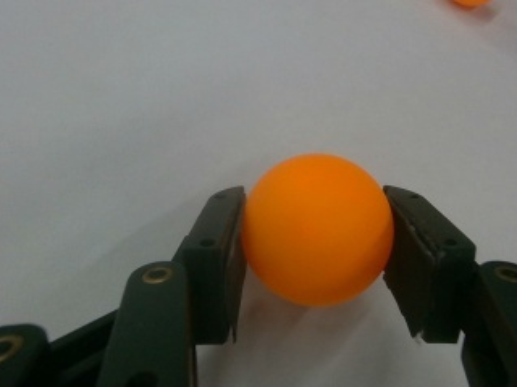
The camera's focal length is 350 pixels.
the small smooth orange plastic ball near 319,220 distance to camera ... 3 inches
